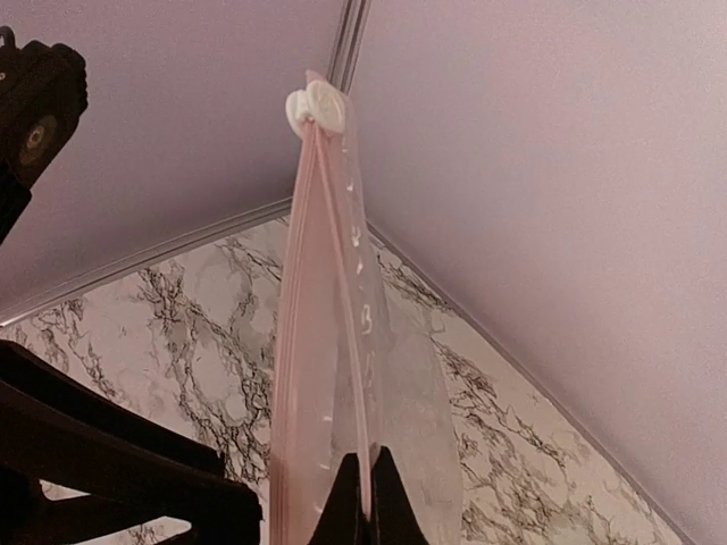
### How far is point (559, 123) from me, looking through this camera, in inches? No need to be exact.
16

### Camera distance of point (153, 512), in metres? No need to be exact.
0.05

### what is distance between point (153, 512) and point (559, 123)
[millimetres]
498

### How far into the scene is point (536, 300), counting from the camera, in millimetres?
506

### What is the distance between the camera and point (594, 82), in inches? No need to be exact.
14

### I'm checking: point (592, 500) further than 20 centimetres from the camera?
Yes

